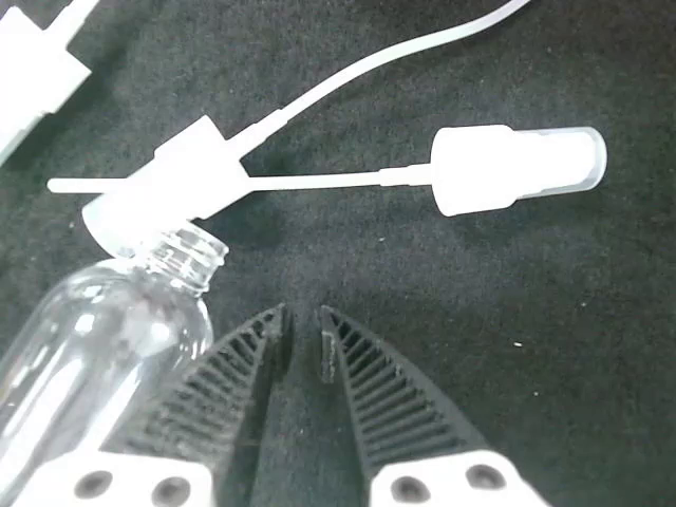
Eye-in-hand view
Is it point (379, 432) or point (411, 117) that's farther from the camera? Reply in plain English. Between point (411, 117) and point (379, 432), the one that lies farther from the camera is point (411, 117).
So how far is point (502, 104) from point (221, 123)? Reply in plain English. The distance separating point (502, 104) and point (221, 123) is roughly 9 centimetres.
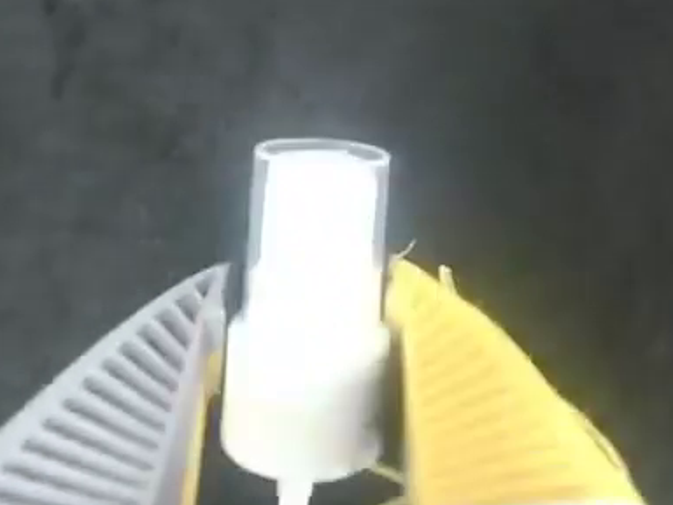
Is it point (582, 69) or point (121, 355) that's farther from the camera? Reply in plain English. Between point (121, 355) and point (582, 69), the one that lies farther from the camera is point (582, 69).
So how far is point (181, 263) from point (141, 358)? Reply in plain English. The distance separating point (181, 263) and point (141, 358) is roughly 3 centimetres.
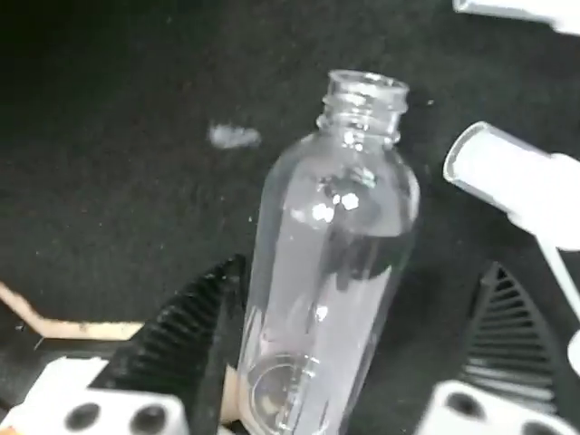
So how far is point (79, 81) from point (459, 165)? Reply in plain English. The distance separating point (79, 81) and point (459, 165) is roughly 11 centimetres.
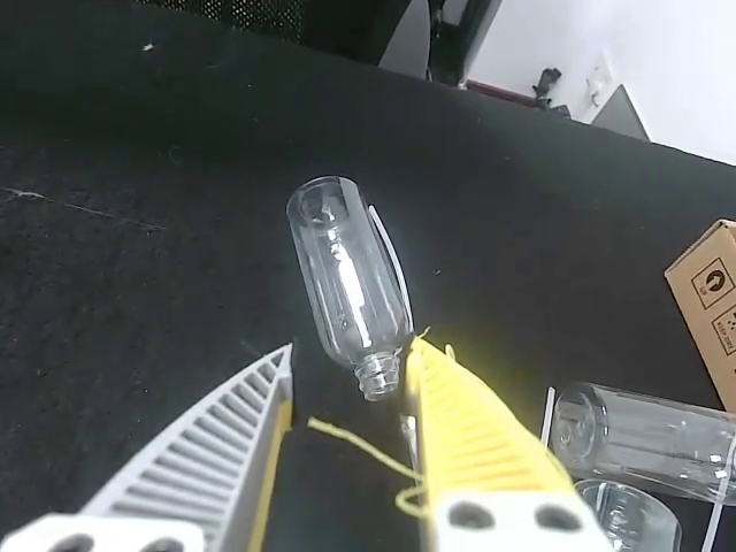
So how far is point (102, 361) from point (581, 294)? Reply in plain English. The distance separating point (102, 361) and point (581, 294) is roughly 27 centimetres.
